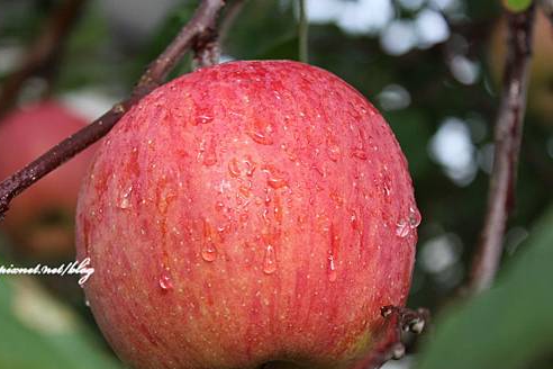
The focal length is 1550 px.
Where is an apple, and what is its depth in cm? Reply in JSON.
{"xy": [248, 240], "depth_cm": 37.8}
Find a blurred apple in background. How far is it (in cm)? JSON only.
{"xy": [50, 194], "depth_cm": 73.8}
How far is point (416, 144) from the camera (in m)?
0.610
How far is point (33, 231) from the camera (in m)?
0.755
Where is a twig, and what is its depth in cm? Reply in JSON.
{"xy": [505, 153], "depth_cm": 47.1}
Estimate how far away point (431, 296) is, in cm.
71.6
